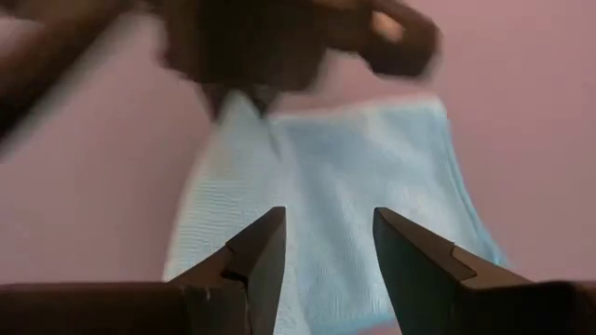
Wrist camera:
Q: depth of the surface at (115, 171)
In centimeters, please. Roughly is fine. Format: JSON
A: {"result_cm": 22}
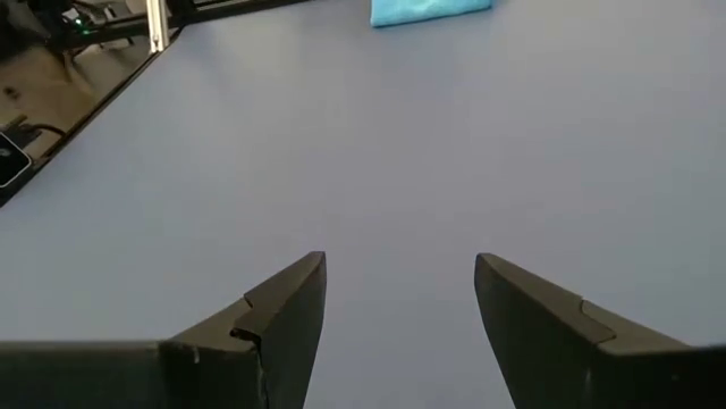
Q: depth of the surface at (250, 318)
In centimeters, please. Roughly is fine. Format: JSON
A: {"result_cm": 6}
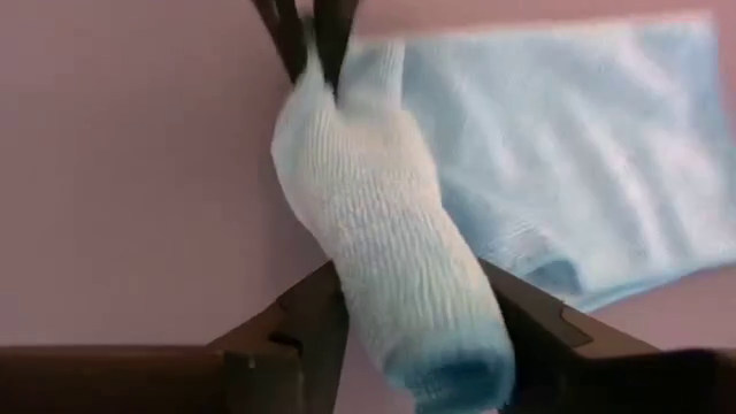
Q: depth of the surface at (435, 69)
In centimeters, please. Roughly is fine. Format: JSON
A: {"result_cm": 19}
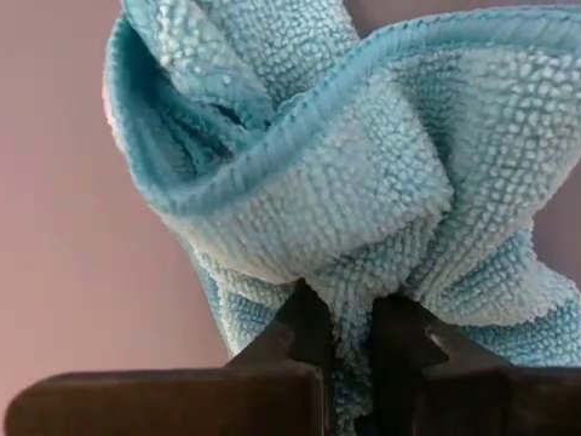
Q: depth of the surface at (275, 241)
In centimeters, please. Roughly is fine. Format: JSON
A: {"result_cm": 9}
